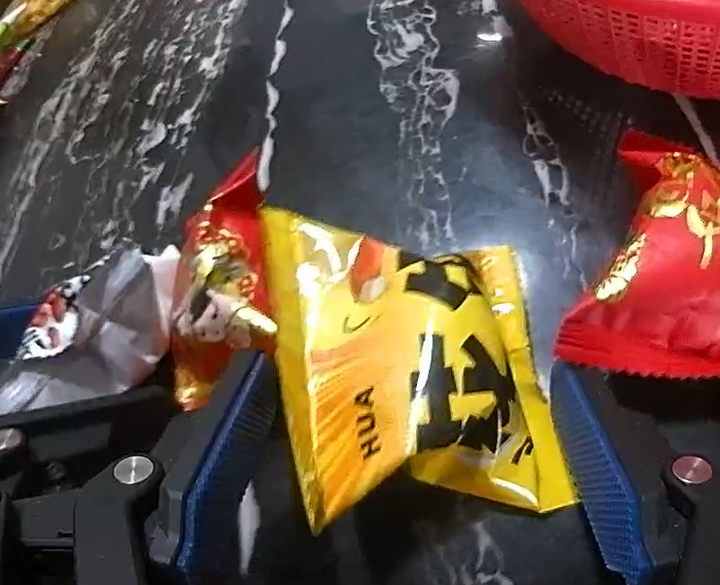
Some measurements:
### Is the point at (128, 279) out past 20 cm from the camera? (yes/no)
No

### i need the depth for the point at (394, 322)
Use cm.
About 11.2 cm

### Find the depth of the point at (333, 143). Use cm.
About 19.3 cm

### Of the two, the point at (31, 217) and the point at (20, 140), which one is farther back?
The point at (20, 140)

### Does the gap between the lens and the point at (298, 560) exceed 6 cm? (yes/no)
Yes

